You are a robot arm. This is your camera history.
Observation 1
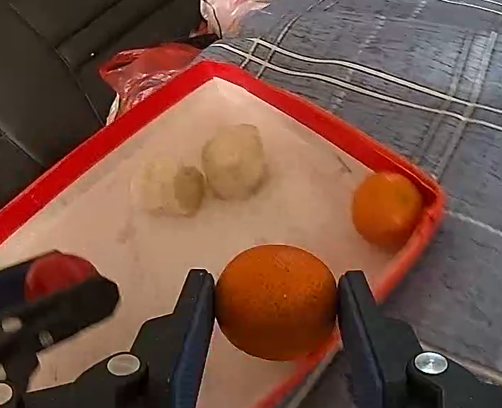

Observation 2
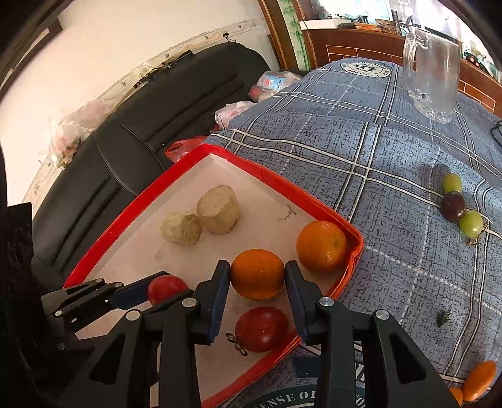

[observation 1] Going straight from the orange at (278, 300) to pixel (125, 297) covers 5.6 in.
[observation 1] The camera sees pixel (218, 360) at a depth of 7.7 in.
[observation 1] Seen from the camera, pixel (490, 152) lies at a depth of 8.6 in.
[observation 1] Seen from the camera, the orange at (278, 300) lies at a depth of 4.4 in.
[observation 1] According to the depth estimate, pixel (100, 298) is 6.2 in from the camera.
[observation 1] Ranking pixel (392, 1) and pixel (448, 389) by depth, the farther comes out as pixel (392, 1).
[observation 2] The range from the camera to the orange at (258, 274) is 4.3 in.
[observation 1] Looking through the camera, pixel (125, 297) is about 9.0 in away.
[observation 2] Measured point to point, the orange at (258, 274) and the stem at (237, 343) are 1.8 in apart.
